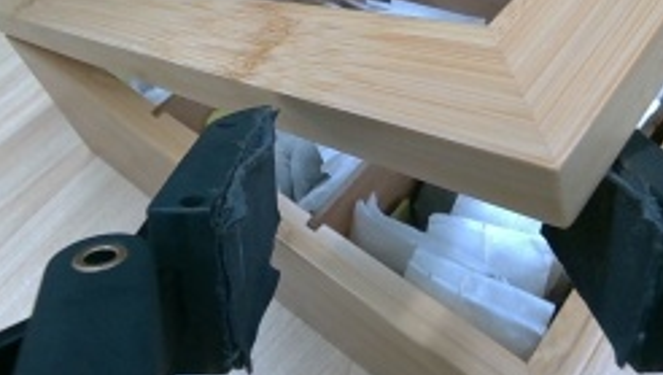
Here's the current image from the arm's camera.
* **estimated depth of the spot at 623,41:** 9 cm.
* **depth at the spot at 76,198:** 27 cm.
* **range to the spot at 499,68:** 9 cm.
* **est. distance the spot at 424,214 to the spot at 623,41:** 13 cm.
